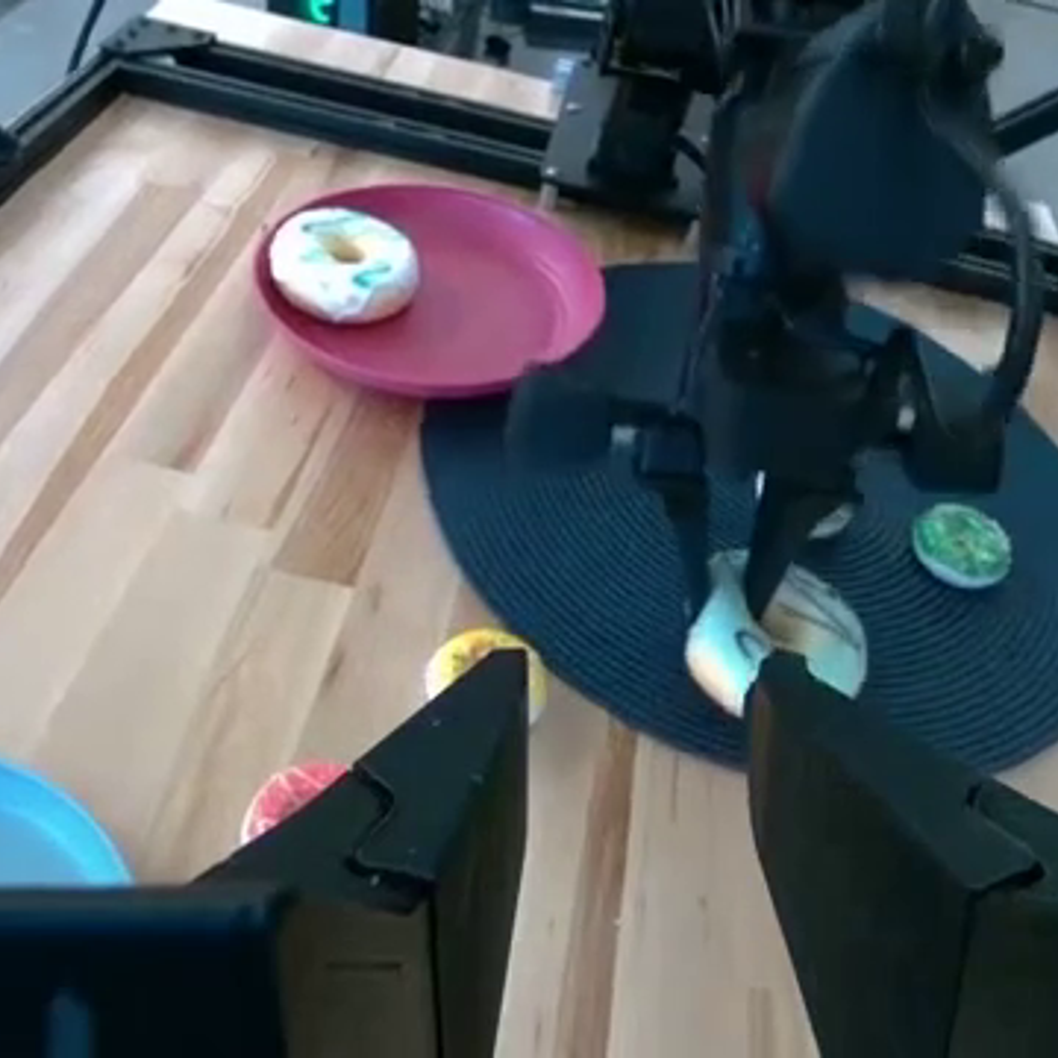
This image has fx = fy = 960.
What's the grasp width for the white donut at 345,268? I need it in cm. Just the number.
7.9
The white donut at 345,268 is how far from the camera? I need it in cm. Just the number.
51.7
